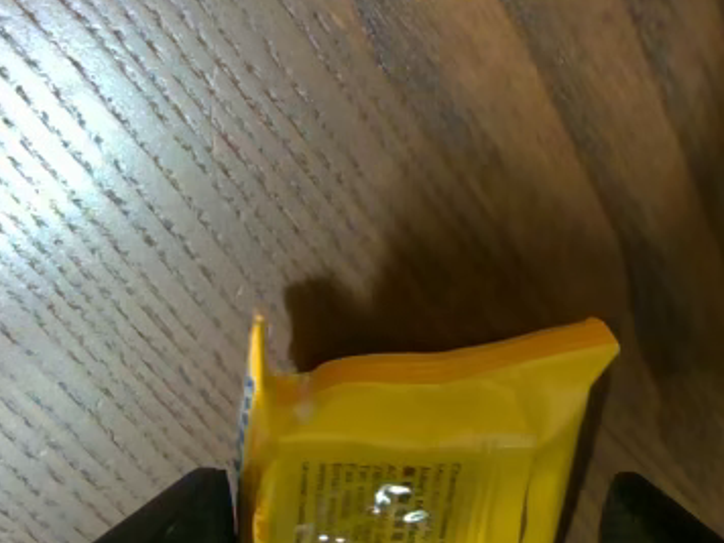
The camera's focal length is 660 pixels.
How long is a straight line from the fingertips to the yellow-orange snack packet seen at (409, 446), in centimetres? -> 0.9
